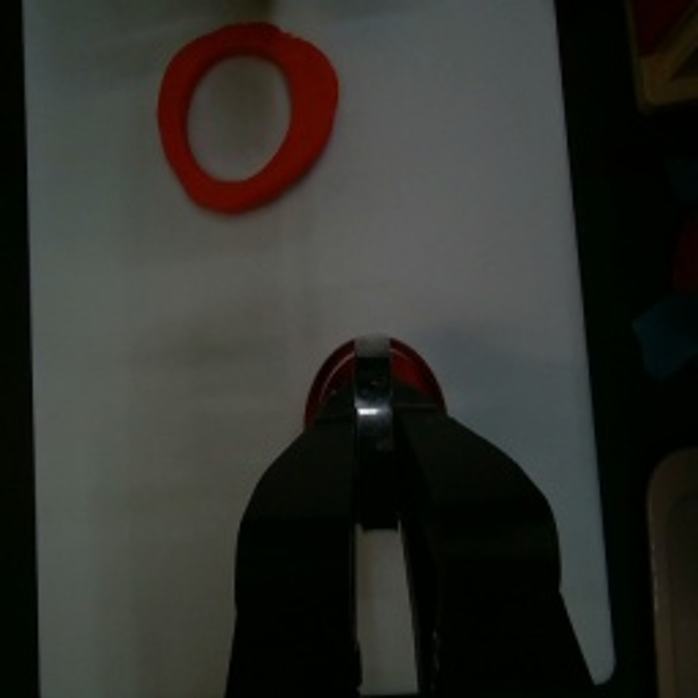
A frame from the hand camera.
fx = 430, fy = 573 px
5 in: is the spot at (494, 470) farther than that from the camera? no
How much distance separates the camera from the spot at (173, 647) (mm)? 191 mm
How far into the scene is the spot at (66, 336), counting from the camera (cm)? 20.5 cm
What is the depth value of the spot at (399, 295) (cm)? 19.0 cm
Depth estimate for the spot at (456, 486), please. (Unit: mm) 80 mm
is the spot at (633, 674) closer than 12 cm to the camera no
